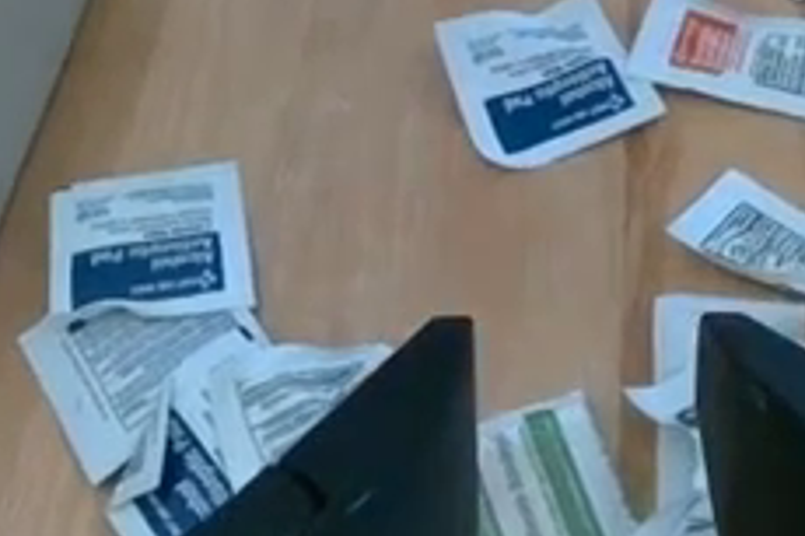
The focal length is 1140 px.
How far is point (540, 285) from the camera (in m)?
0.273
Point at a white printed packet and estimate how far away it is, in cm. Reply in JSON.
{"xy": [551, 96], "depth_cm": 30.7}
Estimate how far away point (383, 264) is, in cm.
28.2
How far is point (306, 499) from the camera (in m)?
0.069
